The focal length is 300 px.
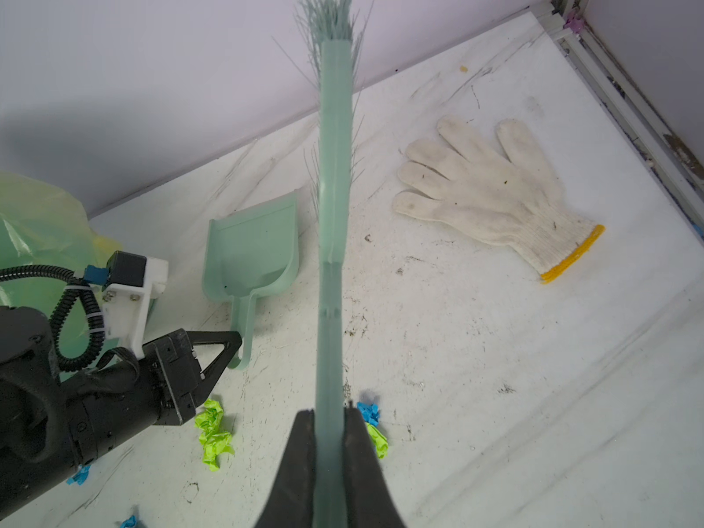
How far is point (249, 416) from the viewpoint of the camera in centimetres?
34.5

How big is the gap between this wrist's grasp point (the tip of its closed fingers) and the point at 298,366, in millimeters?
266

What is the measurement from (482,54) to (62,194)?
0.550 m

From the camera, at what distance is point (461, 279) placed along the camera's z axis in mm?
332

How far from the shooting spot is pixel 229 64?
38.9cm

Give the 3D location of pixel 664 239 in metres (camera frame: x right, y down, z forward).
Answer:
(0.283, -0.021, 0.298)

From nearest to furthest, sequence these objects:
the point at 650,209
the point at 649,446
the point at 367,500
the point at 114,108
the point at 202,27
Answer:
the point at 367,500
the point at 649,446
the point at 650,209
the point at 202,27
the point at 114,108

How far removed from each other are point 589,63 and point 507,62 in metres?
0.090

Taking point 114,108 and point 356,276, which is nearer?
point 356,276

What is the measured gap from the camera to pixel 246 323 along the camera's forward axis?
1.086 ft

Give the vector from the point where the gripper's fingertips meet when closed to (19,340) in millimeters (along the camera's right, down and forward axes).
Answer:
(-171, -9, 51)

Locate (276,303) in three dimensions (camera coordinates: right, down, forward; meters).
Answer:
(-0.100, 0.047, 0.379)

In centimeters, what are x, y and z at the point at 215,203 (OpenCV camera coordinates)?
(-22.0, -9.1, 45.6)

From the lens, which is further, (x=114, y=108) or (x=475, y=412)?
(x=114, y=108)

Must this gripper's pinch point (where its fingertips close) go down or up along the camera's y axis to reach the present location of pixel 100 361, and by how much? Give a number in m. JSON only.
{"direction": "down", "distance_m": 0.027}

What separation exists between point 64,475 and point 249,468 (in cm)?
18.4

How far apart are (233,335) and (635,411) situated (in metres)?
0.367

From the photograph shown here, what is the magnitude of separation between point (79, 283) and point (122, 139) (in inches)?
12.93

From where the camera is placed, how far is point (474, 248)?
0.338 metres

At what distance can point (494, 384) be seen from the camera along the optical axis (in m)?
0.297

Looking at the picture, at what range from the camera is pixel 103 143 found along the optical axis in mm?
438

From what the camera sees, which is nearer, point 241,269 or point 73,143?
point 241,269

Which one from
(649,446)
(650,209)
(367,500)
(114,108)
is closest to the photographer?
(367,500)

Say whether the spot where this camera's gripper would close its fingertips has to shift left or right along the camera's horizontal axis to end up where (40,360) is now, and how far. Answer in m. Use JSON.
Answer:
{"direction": "left", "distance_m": 0.161}

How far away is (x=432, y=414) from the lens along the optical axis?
302 mm

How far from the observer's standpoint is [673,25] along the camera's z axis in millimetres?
328

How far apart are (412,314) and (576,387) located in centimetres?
14.9
